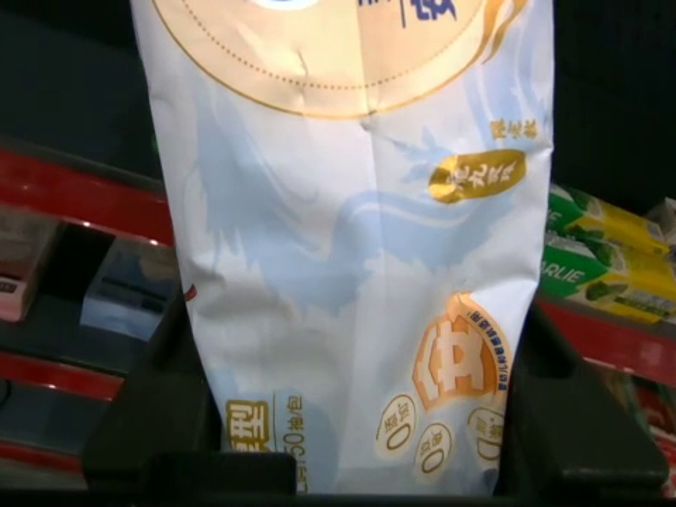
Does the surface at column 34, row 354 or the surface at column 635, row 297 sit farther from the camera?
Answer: surface at column 34, row 354
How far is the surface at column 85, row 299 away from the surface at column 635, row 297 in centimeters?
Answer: 64.7
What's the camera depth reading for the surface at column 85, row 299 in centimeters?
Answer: 63.3
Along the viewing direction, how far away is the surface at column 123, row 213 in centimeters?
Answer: 32.2
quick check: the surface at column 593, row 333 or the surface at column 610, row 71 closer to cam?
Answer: surface at column 593, row 333
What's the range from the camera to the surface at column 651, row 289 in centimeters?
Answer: 38.5
